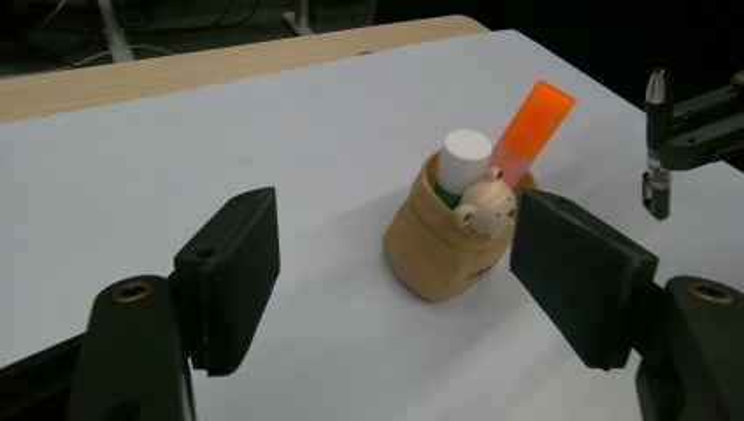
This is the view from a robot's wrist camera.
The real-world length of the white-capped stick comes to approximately 0.041 m.
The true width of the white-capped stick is 0.024 m.
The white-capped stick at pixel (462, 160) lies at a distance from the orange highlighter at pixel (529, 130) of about 0.056 m.
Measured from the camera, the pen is 0.208 m away.
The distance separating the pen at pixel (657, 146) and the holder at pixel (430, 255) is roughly 0.139 m.
